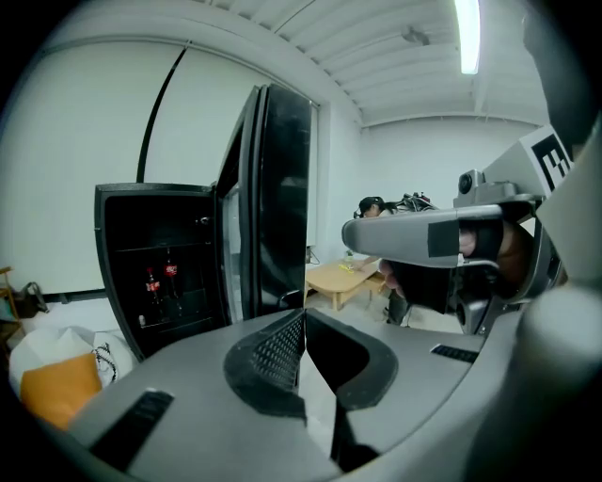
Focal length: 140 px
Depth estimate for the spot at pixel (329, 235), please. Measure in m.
1.75m.
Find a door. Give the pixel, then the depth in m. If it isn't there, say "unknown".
(278, 208), 0.10m
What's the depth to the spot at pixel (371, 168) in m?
2.19m.
